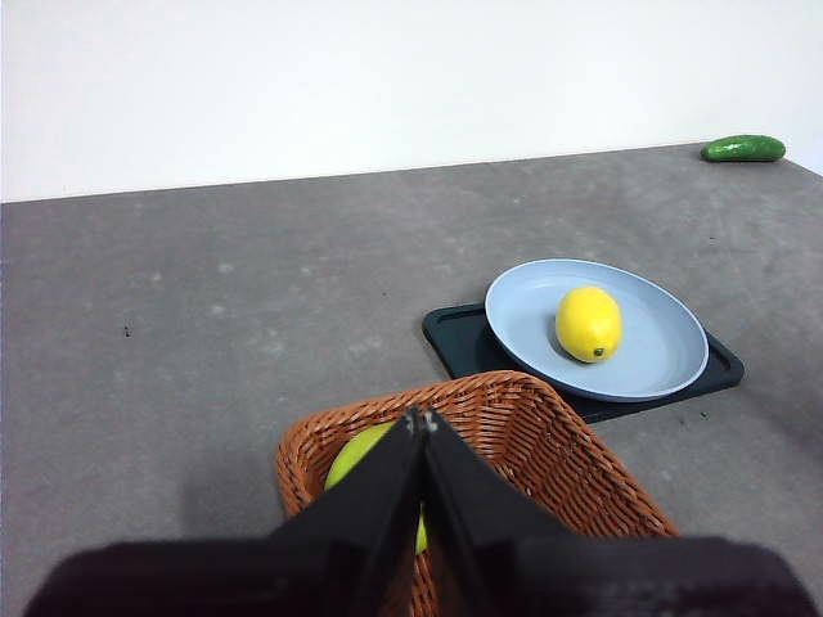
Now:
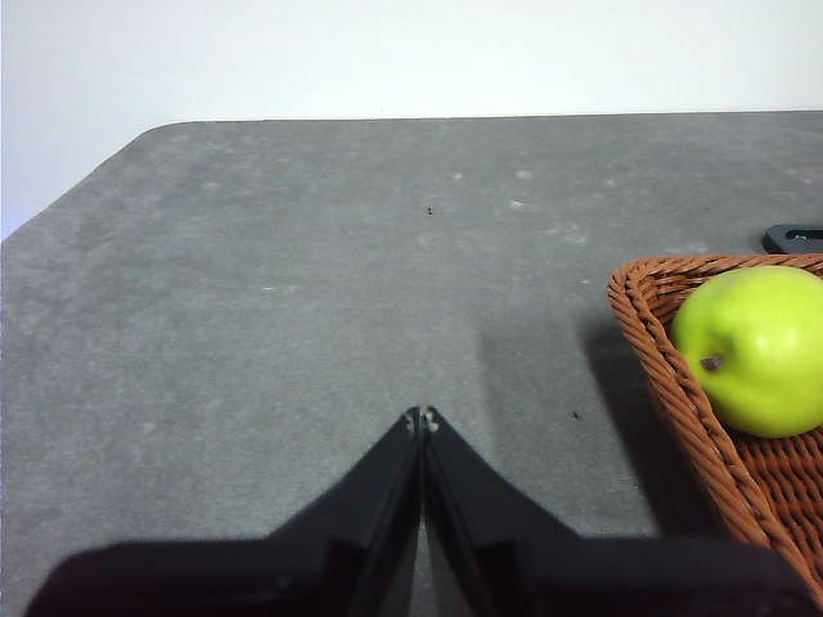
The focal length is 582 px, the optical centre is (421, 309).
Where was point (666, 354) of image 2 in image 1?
hidden
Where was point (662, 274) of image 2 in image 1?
[322, 430]
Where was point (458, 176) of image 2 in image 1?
[157, 278]
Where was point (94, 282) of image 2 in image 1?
out of view
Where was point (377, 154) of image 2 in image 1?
[63, 254]
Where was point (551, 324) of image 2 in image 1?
[248, 460]
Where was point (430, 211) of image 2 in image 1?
[127, 332]
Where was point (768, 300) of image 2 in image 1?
hidden
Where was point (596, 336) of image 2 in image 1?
hidden
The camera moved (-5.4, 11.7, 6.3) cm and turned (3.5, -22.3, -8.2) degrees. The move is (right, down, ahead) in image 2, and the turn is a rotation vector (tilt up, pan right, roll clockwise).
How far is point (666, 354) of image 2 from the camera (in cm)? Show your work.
Same point in image 1: hidden, so can't triangulate
Depth by eye ≈ 23.5 cm
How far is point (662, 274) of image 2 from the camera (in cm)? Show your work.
Same point in image 1: (322, 430)
Lens distortion: small
With the camera's turn undone = (322, 430) rotated by (-3.5, 22.3, 8.2) degrees = (532, 469)
Shift in y = 469 - 274 = 195 px
Pixels from centre = 469 - 309 = 160 px
Depth = (focal length · move down - pixels from centre · move ahead) / shift = (582 · 11.7 - 160 · 6.3) / 195 = (6809.4 - 1008) / 195 = 5801.4 / 195 = 29.8 cm
